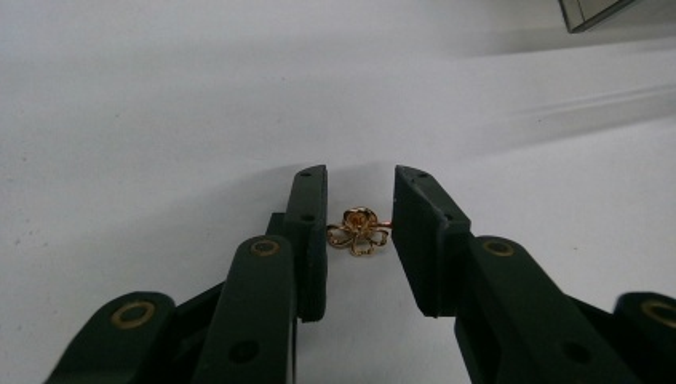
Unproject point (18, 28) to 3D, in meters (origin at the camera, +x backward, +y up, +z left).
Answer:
(-0.103, 0.049, 0.095)

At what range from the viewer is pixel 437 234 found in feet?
0.257

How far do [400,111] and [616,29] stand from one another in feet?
0.416

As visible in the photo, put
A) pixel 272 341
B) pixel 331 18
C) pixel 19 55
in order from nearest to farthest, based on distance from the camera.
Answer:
pixel 272 341 < pixel 19 55 < pixel 331 18

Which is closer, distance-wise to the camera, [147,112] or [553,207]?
[147,112]

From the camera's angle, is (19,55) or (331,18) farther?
(331,18)

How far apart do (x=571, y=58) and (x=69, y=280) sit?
0.207 meters

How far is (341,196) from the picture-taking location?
0.387 ft

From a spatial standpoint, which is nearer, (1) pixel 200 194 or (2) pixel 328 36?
(1) pixel 200 194

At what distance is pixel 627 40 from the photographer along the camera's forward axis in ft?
0.548

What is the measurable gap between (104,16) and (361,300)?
0.122m

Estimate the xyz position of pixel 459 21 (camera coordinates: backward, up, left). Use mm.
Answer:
(-146, 72, -51)

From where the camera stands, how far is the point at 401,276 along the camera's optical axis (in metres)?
0.117

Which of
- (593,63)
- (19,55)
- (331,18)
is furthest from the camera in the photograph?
(593,63)

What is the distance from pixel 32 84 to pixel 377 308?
0.408ft

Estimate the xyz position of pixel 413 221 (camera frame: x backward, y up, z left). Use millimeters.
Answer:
(-90, -8, -19)

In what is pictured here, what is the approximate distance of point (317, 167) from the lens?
11.5 cm

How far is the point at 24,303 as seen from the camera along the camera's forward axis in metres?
0.090

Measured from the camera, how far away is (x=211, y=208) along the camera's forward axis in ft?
0.350

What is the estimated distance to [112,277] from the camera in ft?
0.316

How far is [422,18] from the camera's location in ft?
0.464

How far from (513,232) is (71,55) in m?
0.161

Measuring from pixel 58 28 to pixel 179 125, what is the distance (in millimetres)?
46
